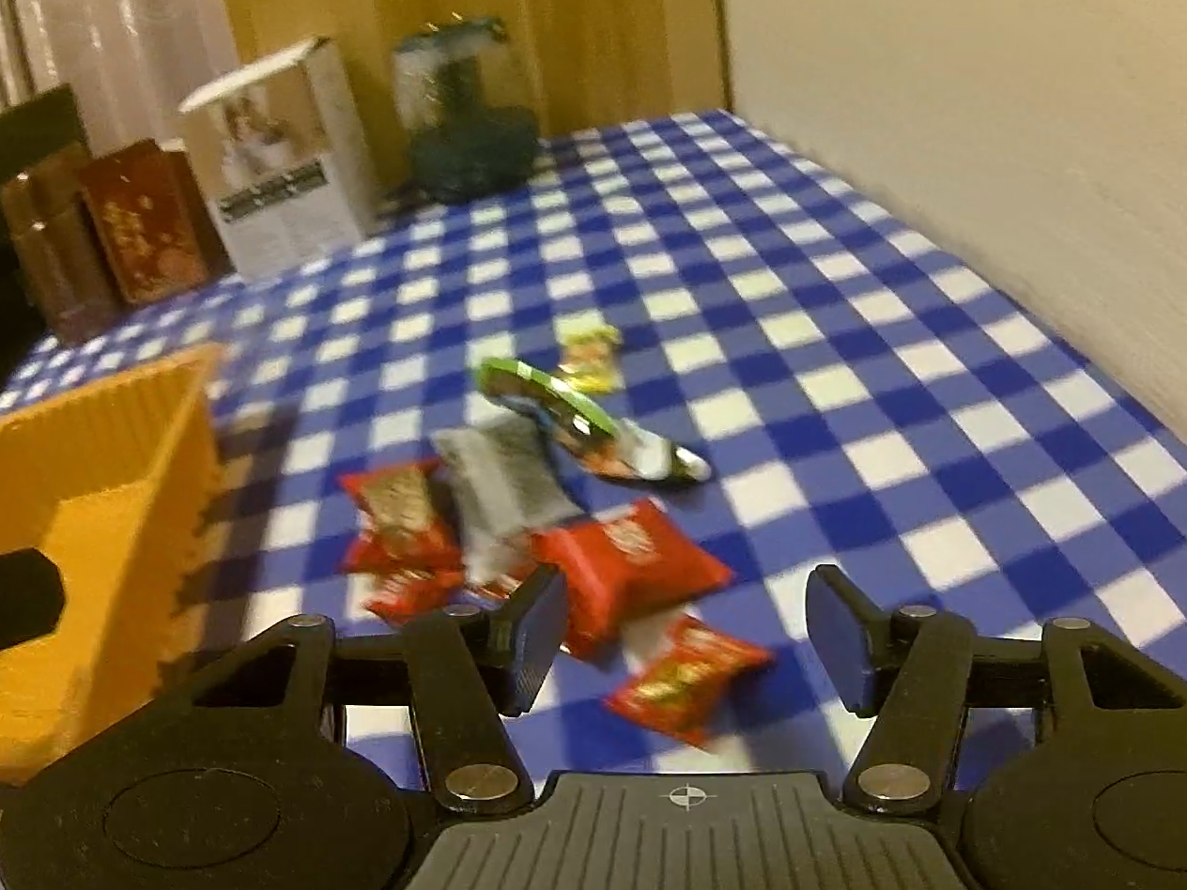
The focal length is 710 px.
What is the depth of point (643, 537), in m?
0.244
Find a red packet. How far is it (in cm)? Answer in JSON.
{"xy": [675, 696], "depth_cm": 20.2}
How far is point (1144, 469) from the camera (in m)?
0.263
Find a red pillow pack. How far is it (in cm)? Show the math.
Location: (628, 564)
Edges: (601, 518), (649, 612)
Size in pixels = sqrt((649 - 601)^2 + (612 - 518)^2) = 106 px
Physical size ≈ 3.6 cm
Depth = focal length * physical size / size in pixels = 710 * 3.6 / 106 = 24.1 cm
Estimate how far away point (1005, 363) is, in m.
0.334
